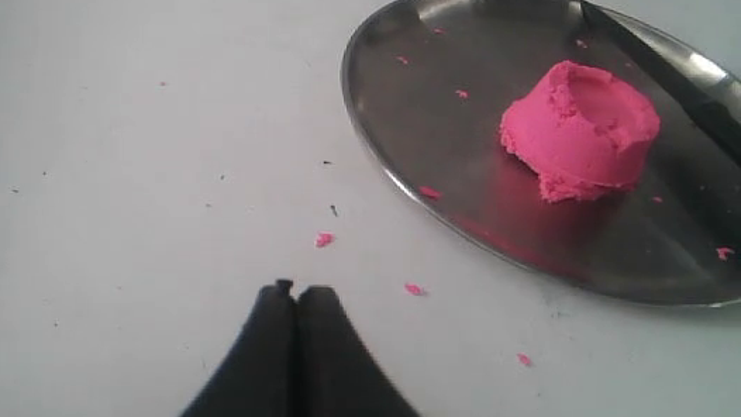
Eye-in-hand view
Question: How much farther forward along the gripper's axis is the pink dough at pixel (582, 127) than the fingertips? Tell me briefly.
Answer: Approx. 217 millimetres.

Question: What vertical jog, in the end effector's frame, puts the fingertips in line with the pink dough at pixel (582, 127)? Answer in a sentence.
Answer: The gripper should go 34 millimetres down.

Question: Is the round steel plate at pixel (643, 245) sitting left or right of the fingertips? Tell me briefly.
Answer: Confirmed: right.

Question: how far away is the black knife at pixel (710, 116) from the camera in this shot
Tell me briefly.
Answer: 406 millimetres, roughly.

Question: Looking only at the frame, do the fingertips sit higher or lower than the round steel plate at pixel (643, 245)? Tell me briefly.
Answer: In the frame, the fingertips appear lower than the round steel plate at pixel (643, 245).

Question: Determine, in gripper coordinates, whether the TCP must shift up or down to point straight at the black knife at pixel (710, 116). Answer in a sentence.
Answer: It's down.

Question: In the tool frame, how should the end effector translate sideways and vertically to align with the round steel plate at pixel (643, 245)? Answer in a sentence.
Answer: It's 166 millimetres right and 86 millimetres down.

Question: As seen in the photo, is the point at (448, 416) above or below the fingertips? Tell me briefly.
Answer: In the photo, the point at (448, 416) is below the fingertips.

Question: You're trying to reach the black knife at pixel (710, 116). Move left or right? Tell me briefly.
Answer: Looks like right.

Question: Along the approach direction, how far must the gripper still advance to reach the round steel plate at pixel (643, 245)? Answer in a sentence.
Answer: It's 194 millimetres.

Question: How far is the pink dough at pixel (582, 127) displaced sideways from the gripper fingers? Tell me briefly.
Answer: 139 millimetres right, approximately.

